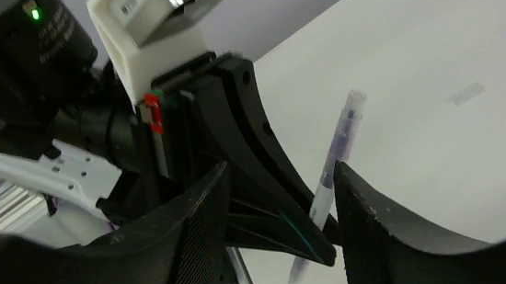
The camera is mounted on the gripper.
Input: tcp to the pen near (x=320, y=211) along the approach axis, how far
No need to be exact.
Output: 7 mm
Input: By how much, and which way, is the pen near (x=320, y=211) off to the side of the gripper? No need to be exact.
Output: right: 21 mm
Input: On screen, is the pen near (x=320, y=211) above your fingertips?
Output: no
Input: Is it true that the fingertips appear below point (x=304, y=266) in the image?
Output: no
